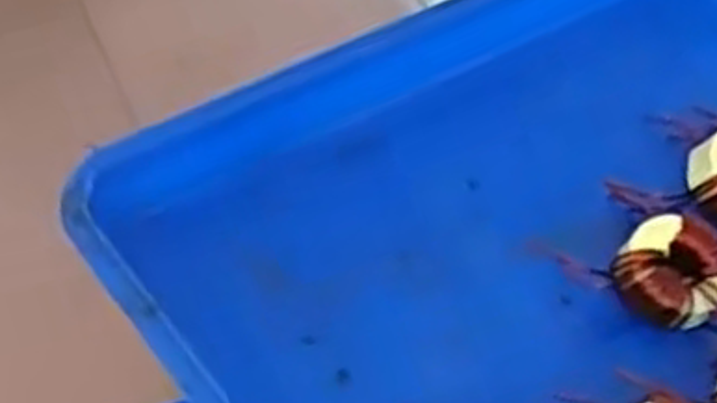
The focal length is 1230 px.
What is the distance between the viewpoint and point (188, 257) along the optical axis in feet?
1.622

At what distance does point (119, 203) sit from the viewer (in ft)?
1.590

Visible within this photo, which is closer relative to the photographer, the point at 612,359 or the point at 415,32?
the point at 612,359

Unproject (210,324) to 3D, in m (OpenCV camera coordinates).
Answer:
(-0.059, 0.049, 0.486)

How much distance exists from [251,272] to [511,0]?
165 mm

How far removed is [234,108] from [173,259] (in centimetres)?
6.6

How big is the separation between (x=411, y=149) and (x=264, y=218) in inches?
2.73

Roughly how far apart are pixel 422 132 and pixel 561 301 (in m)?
0.099

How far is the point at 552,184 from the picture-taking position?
20.12 inches

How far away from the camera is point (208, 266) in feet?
1.628

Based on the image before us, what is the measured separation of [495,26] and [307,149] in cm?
10.1

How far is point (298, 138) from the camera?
511 mm

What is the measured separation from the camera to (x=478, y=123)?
1.732 ft

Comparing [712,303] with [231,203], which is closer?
[712,303]

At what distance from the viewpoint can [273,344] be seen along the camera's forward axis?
465 mm

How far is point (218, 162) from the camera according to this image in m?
0.499

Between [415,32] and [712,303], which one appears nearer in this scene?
[712,303]

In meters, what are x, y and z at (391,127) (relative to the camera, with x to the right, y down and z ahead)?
(0.013, -0.031, 0.526)

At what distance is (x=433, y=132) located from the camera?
1.726 feet

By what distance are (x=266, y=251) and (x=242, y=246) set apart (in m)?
0.010

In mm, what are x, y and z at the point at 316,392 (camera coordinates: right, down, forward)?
(-15, 68, 436)
